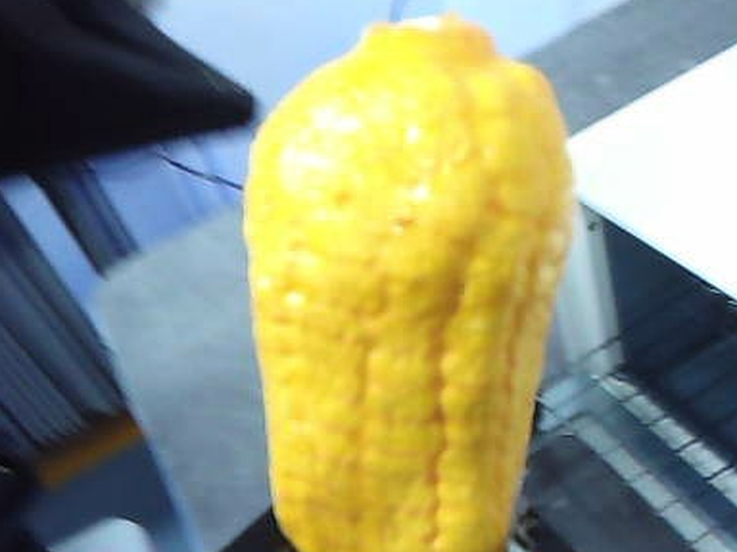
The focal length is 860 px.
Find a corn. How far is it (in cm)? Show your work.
Position in the image: (409, 395)
Edge pixels: (266, 428), (532, 403)
Size in the image = √((532 - 266)² + (428 - 403)²) = 267 px
True size ≈ 3.2 cm
Distance = focal length · true size / size in the image = 860 · 3.2 / 267 = 10.3 cm
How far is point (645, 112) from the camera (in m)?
0.470
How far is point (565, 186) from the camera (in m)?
0.095
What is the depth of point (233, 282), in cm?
82.2
